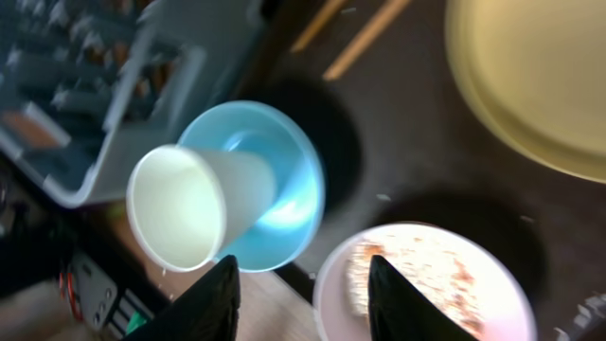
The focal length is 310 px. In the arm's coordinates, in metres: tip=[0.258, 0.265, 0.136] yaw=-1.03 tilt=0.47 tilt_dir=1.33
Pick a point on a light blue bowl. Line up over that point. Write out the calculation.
Light blue bowl: at (242, 126)
Spot straight below the gripper: (367, 197)
Gap right in the picture ≈ -0.092 m
Gap up in the picture ≈ 0.053 m
Picture right, in the arm's axes = (cos(yaw), sin(yaw)) = (cos(-1.03), sin(-1.03)) = (0.515, -0.857)
Picture up, in the arm's axes = (-sin(yaw), cos(yaw)) = (0.857, 0.515)
Move = gap right × picture right + gap up × picture up = -0.092 × (0.515, -0.857) + 0.053 × (0.857, 0.515) = (-0.002, 0.106) m
Goal = tip + move = (0.258, 0.265) + (-0.002, 0.106) = (0.256, 0.371) m
Length of the move = √((-0.002)² + 0.106²) = 0.106 m
Lined up already (within 0.02 m)? 0.106 ≥ 0.02, so no
